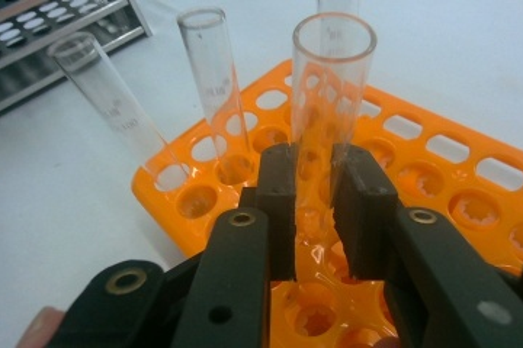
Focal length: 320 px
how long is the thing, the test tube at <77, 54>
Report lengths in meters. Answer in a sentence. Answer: The maximum extent of the test tube at <77, 54> is roughly 0.07 meters.
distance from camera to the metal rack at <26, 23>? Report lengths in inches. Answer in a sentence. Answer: The distance from the camera to the metal rack at <26, 23> is 11 inches.
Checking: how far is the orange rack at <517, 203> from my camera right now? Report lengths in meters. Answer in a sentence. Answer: In camera coordinates, the orange rack at <517, 203> has a depth of 0.12 meters.
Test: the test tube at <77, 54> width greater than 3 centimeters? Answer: no
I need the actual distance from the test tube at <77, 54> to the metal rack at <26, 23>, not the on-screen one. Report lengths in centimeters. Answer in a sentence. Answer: The test tube at <77, 54> and the metal rack at <26, 23> are 28 centimeters apart.
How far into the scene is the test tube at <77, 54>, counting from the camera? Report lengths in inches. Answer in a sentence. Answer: Relative to the camera, the test tube at <77, 54> sits at a depth of 4 inches.
